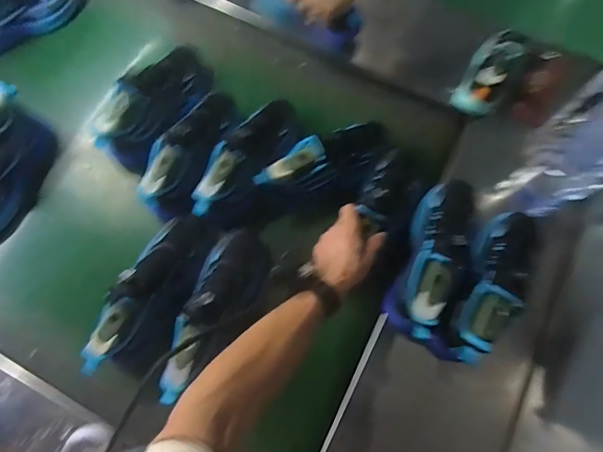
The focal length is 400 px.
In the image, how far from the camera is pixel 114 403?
672 millimetres

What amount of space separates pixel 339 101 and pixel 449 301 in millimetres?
442

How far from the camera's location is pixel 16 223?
739 mm

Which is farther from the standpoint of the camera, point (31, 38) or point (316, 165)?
point (31, 38)

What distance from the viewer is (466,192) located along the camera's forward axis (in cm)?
68.0

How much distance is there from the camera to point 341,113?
804mm

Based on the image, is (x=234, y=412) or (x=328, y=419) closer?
(x=234, y=412)

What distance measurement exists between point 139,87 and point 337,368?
1.877 feet

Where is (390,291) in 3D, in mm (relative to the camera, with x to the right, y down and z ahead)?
(149, 108, 667)

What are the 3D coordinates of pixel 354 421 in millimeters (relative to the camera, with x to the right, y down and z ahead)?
(81, 299, 611)

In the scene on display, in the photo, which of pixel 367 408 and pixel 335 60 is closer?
pixel 367 408

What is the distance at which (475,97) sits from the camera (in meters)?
0.74

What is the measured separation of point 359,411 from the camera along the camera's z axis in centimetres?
61.5

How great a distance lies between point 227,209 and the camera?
664 millimetres

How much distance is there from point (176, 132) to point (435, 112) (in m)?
0.49

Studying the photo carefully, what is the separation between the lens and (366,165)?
73.3 centimetres

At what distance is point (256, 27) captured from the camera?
0.85 meters

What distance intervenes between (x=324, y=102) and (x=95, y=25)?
1.941 ft

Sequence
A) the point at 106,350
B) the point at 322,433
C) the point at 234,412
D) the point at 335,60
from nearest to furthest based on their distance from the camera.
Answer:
the point at 234,412, the point at 106,350, the point at 322,433, the point at 335,60

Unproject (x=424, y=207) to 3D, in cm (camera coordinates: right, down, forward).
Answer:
(20.9, -3.2, 67.7)

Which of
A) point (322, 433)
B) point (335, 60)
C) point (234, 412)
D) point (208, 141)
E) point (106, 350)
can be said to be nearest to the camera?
point (234, 412)

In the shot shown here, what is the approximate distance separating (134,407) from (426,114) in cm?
75.4

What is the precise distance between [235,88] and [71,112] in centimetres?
47.6
